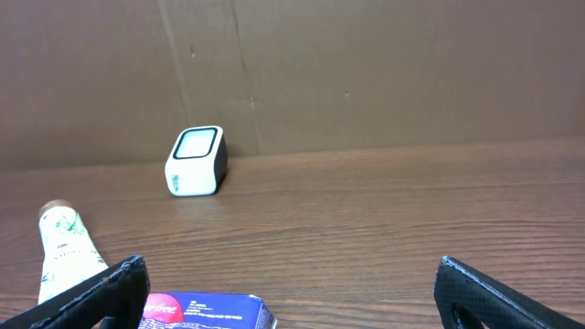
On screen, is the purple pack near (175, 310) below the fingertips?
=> yes
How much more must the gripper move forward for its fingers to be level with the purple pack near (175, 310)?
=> ~9.3 centimeters
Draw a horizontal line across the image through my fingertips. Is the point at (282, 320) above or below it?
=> below
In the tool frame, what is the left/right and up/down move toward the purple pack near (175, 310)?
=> 9.1 centimeters left; 13.4 centimeters down
